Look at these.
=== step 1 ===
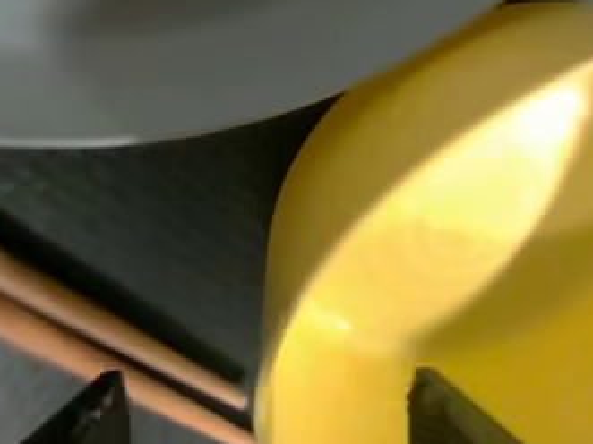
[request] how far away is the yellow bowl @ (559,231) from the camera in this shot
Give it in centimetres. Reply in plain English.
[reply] It's about 14.5 cm away.
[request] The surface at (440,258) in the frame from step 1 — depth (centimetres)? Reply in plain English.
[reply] That's 14.2 cm.
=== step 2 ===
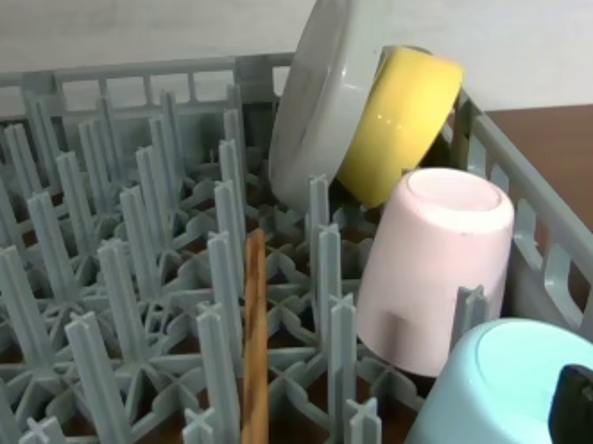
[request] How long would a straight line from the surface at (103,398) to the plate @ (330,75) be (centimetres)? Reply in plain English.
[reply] That's roughly 20.2 cm.
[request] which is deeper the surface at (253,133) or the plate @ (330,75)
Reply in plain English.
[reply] That's the surface at (253,133).
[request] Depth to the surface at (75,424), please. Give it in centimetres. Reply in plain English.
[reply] Depth: 28.6 cm.
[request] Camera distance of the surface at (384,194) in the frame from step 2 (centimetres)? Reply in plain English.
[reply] Maybe 39.1 cm.
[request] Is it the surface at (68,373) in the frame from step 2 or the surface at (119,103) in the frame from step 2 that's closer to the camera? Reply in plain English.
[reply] That's the surface at (68,373) in the frame from step 2.
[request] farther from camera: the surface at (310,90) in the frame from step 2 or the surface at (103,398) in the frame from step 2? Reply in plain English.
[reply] The surface at (310,90) in the frame from step 2 is more distant.
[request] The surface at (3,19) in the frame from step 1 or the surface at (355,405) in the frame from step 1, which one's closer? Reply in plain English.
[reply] That's the surface at (3,19) in the frame from step 1.
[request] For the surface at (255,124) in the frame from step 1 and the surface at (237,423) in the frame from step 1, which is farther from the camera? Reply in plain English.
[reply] The more distant is the surface at (237,423) in the frame from step 1.
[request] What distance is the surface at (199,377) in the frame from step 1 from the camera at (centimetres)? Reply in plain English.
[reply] The depth is 15.0 cm.
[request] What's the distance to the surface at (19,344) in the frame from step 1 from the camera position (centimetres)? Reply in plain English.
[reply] Around 12.7 cm.
